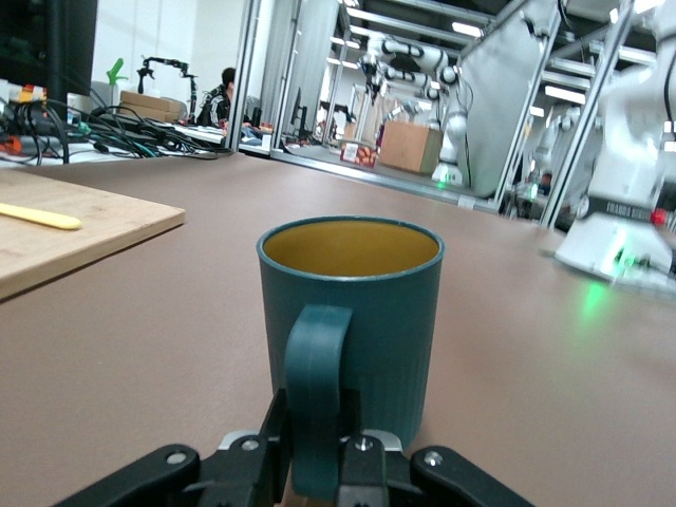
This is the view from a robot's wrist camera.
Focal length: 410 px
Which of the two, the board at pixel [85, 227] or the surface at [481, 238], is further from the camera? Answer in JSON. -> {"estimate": "surface at [481, 238]"}
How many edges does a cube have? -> A cube has 12 edges.
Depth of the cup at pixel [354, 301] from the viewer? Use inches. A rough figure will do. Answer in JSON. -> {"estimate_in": 6}
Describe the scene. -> A gripper is at the handle of a dark teal mug with a yellow-brown inside, on a brown tabletop. A wooden board with a yellow object on it is to the left, and a white robot arm stands to the right. Behind the table are tangled cables, cardboard boxes, metal framing and a person.
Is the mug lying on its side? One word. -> No
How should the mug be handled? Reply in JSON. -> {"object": "mug", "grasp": "handle", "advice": "Grip firmly but gently, keep it upright and move it slowly."}
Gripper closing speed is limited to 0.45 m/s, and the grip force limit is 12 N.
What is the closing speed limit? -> The gripper closing speed limit is 0.45 m/s.
